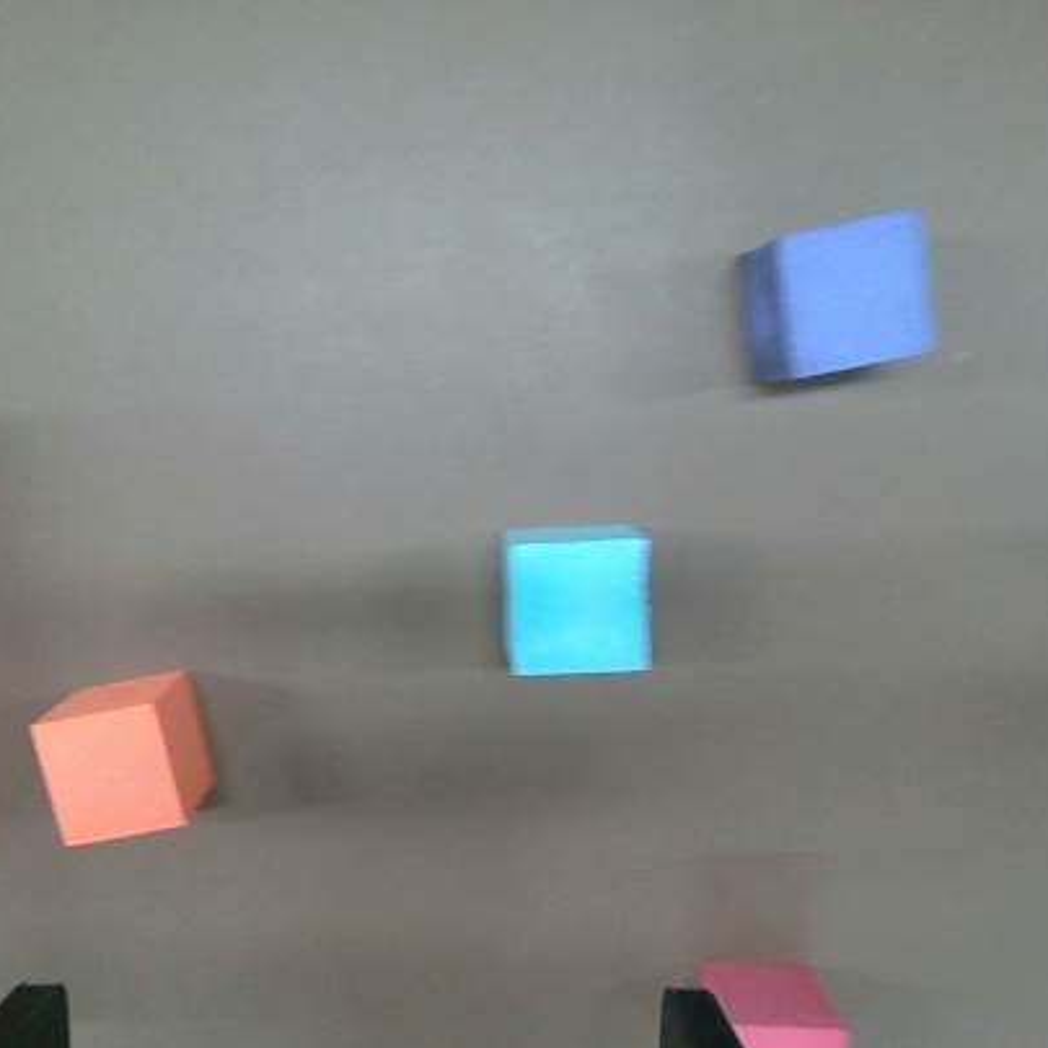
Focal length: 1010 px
Q: Is the left half of the image free of the orange foam cube at (122, 751)? Answer in JSON.
A: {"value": "no"}
Q: Horizontally speaking, is the orange foam cube at (122, 751) between the blue block at (575, 580) and the right edge of the image? Answer in JSON.
A: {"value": "no"}
Q: Suppose a haze effect is added that grows stronger toward the top of the picture; which of the blue block at (575, 580) or the orange foam cube at (122, 751) looks hazier? Answer in JSON.
A: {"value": "the blue block"}
